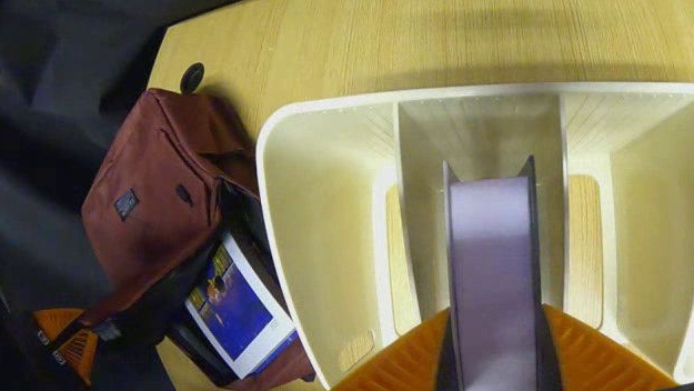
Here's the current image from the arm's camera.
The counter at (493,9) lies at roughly 328 millimeters from the camera.
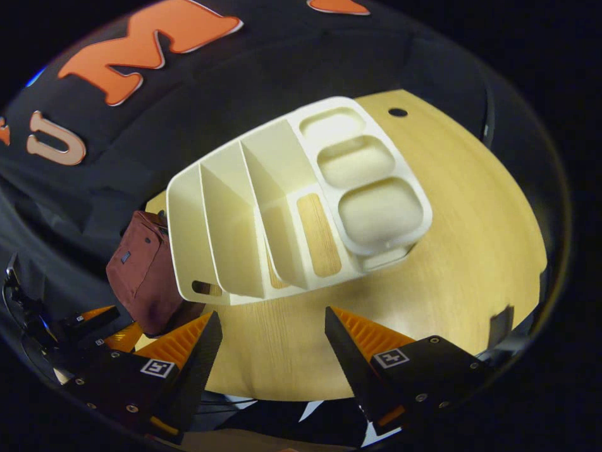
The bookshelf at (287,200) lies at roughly 404 millimeters from the camera.
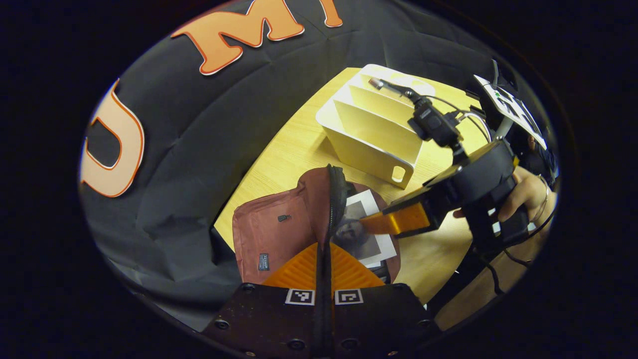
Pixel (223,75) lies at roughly 248 millimeters from the camera.
